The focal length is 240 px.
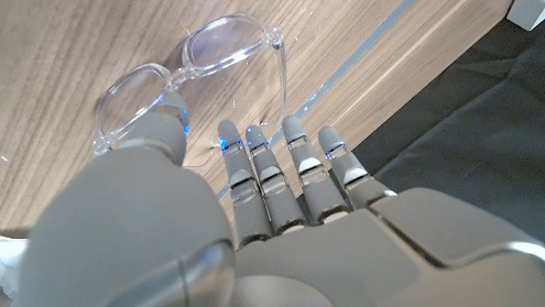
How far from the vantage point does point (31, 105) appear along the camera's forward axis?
15.4 cm

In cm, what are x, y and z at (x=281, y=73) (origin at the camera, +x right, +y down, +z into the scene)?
(0.8, -7.5, 26.0)

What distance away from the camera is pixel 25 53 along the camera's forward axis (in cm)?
13.5

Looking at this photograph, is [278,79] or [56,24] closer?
[56,24]

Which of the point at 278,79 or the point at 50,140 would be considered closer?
the point at 50,140

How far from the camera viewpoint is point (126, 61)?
16.8cm

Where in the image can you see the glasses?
(188, 73)

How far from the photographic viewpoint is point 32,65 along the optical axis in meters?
0.141

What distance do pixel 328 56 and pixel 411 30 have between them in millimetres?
134

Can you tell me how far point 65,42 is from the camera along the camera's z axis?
0.468ft

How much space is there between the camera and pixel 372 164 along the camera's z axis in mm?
514

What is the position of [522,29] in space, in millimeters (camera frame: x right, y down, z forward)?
(411, -187, 443)

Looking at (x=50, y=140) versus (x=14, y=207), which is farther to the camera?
(x=14, y=207)

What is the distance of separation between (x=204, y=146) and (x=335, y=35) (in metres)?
0.176

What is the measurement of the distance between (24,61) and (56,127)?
0.159 ft

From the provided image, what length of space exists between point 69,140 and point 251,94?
0.529ft

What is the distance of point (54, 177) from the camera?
19.9 centimetres

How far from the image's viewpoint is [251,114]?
281mm
